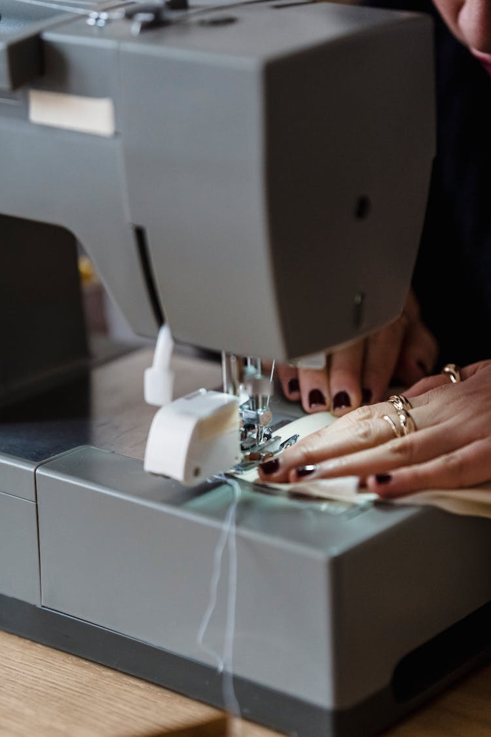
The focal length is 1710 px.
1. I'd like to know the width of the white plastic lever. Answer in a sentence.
For the white plastic lever, the width is 15 mm.
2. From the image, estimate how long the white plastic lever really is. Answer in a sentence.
In the real world, the longest dimension of the white plastic lever is about 43 mm.
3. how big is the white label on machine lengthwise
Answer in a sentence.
At its longest, the white label on machine measures roughly 44 mm.
